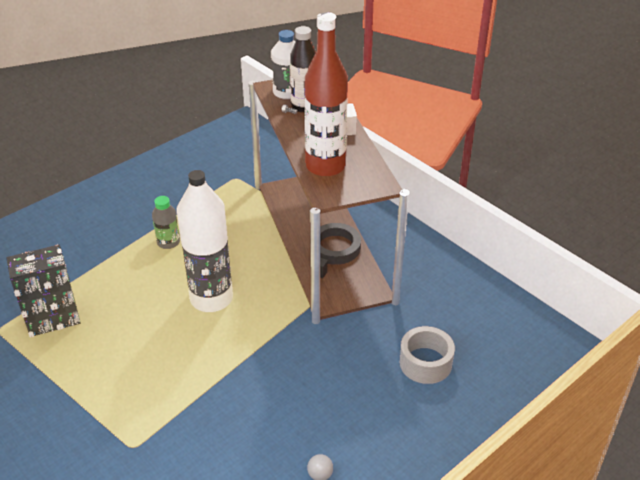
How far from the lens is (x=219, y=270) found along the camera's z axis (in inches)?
64.72

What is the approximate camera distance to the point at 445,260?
1823mm

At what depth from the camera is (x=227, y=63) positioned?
150.06 inches

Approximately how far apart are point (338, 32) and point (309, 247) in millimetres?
2404

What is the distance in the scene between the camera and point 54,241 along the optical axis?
187.0 centimetres

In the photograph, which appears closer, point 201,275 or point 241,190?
point 201,275

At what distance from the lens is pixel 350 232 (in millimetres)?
1840

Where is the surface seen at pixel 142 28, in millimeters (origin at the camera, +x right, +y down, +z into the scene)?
(-808, -963, 3879)

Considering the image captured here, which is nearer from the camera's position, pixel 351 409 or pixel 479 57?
pixel 351 409

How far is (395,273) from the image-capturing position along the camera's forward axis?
1.668 metres

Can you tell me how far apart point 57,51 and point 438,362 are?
9.413 feet

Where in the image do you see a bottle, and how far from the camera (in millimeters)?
(326, 104), 1474 millimeters

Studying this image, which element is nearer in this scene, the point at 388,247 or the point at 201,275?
the point at 201,275

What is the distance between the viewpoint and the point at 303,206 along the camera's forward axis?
194.5cm

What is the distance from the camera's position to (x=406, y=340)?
1.589 meters

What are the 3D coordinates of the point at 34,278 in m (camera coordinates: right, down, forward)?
(-0.526, 0.071, 1.570)

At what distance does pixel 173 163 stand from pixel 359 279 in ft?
1.989

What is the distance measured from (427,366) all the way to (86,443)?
61.6cm
